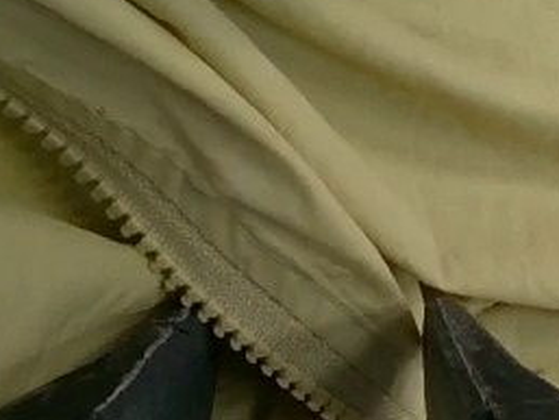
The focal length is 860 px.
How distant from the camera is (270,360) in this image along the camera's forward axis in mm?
140

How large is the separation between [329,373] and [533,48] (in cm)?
6.9

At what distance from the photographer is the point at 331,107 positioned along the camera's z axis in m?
0.142

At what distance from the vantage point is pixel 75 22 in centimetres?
10.7

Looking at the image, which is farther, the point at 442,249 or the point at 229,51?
the point at 442,249

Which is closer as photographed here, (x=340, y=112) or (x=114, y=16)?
(x=114, y=16)

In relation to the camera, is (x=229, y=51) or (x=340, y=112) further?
(x=340, y=112)

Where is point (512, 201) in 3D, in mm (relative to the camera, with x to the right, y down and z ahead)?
(44, -2, 160)

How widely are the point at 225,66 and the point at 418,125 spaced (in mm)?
44

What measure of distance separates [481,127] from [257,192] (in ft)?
0.163

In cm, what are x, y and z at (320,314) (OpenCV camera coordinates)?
(0.7, 1.7, 13.9)

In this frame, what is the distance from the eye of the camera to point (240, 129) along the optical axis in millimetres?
118

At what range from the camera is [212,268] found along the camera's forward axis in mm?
132

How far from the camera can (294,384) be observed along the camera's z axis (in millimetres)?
143

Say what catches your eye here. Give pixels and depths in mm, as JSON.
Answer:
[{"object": "zipper teeth", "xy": [59, 146], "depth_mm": 121}]

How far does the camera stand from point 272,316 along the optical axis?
13.7 cm

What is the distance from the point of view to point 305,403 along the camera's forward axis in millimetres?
145
